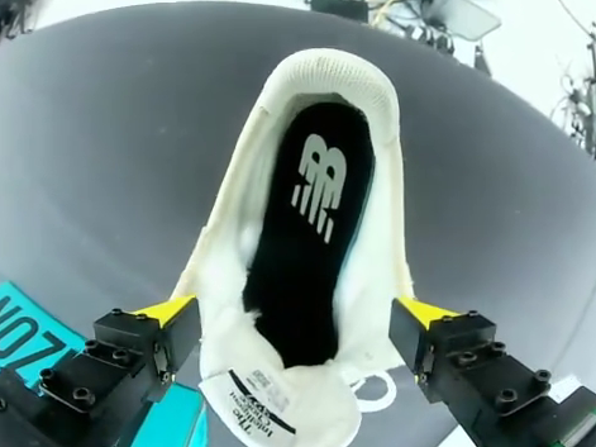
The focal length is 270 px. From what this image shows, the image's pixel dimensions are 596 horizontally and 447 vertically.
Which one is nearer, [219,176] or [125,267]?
[219,176]

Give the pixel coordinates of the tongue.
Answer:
[273,412]

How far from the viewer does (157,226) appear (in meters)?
0.202

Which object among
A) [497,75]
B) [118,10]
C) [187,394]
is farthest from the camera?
[497,75]

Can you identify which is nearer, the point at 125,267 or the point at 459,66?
the point at 459,66

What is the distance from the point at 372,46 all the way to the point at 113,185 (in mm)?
246

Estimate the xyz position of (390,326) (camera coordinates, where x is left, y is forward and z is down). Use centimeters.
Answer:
(-4.1, 10.8, 4.6)

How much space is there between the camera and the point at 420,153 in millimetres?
186

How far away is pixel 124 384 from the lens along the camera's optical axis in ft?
0.154

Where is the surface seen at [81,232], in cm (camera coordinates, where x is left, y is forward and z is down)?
(21.9, 20.6, 1.4)

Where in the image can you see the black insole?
(310,236)

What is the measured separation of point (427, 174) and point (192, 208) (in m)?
0.185

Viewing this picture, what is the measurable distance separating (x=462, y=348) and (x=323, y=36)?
0.688ft

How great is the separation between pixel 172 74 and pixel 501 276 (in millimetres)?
356

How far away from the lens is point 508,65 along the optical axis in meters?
0.792

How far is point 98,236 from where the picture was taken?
20.6cm

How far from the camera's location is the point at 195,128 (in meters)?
0.183

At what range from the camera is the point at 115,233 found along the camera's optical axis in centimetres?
20.5

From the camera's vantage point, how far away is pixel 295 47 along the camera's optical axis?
168 mm
